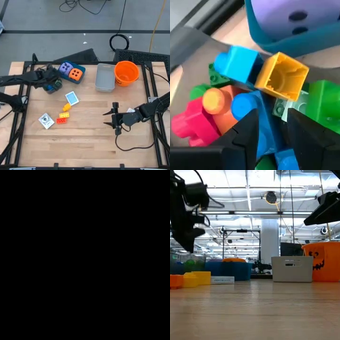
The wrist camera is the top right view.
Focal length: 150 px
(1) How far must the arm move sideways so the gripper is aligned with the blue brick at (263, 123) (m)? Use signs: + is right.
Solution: -0.005
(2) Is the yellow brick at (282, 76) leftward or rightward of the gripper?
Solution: right
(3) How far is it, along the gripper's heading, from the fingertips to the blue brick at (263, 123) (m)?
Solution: 0.018
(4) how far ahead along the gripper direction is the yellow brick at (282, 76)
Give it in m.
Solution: 0.043
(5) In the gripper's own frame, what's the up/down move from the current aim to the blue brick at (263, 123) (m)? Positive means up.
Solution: -0.021
